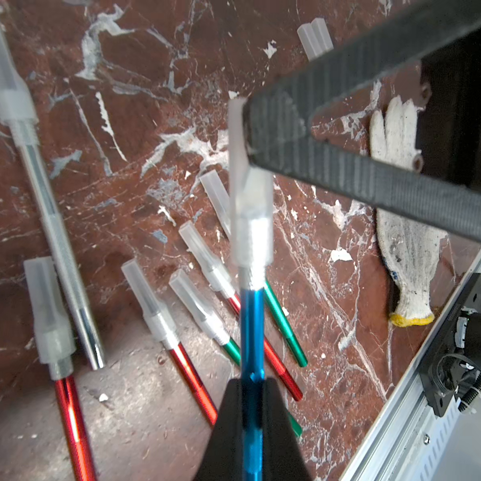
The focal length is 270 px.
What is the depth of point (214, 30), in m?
0.168
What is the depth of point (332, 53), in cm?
5.4
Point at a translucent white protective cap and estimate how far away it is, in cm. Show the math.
Location: (158, 319)
Edges: (128, 261), (173, 348)
Size in pixels = sqrt((173 - 128)^2 + (348 - 261)^2) = 98 px
Actual size ≈ 4.8 cm
Depth = focal length * actual size / size in pixels = 270 * 4.8 / 98 = 13.2 cm
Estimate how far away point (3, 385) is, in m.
0.109
